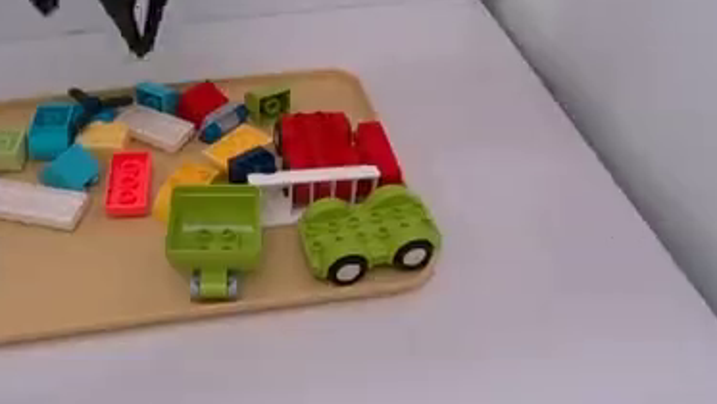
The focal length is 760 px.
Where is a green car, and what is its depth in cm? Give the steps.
Pixel: (387, 227)
Edges: (305, 249), (430, 220)
Apparent size = sqrt((430 - 305)**2 + (249 - 220)**2) = 128 px
Real size ~ 9.1 cm
Depth = focal length * real size / apparent size = 760 * 9.1 / 128 = 54.0 cm
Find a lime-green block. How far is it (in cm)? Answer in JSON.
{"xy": [2, 151], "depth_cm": 60.5}
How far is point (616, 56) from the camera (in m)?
0.64
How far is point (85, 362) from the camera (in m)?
0.48
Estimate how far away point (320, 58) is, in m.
0.75
